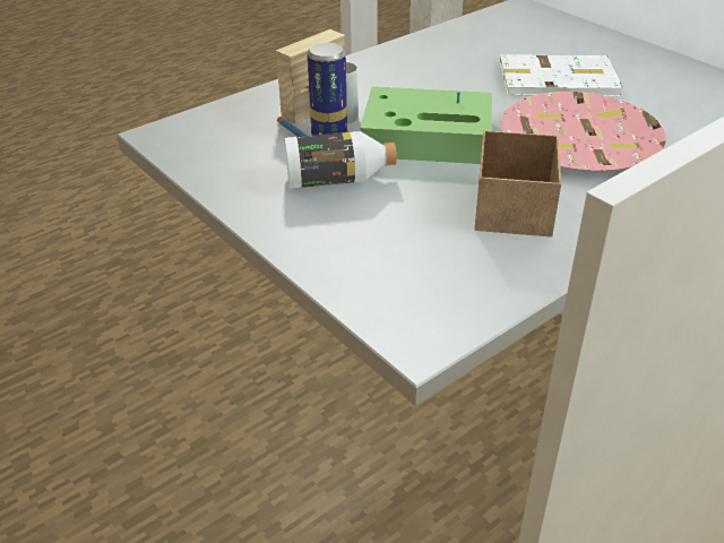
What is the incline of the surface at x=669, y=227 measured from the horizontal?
approx. 90°
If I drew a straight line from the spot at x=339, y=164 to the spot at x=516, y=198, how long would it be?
approx. 23.3 centimeters
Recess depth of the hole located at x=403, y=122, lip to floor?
approx. 1.1 centimeters
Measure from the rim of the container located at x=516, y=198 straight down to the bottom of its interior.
approx. 7.4 centimeters
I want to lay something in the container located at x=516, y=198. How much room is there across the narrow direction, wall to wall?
approx. 9.0 centimeters
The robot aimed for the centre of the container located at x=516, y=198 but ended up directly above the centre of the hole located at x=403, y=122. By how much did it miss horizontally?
approx. 19.9 centimeters
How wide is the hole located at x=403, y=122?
approx. 2.5 centimeters
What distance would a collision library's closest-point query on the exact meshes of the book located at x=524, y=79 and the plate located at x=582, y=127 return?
approx. 2.0 centimeters
